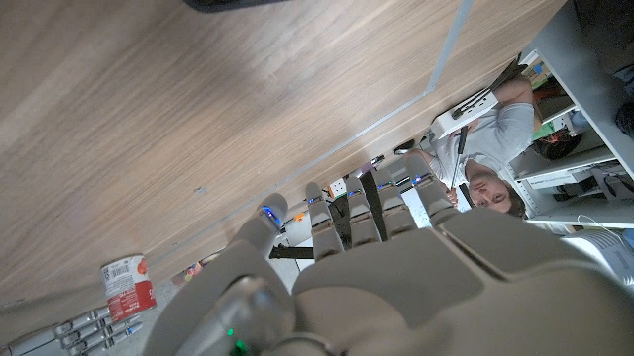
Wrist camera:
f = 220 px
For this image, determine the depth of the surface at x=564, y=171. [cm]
91.4 cm from the camera.
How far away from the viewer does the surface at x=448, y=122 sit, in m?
0.501 m or so.
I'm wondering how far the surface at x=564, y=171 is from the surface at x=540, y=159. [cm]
I get 17.5 cm.
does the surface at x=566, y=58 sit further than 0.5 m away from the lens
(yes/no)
Yes.
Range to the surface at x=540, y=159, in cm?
Roughly 106.7 cm from the viewpoint.
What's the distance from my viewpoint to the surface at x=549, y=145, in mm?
Close to 972 mm.
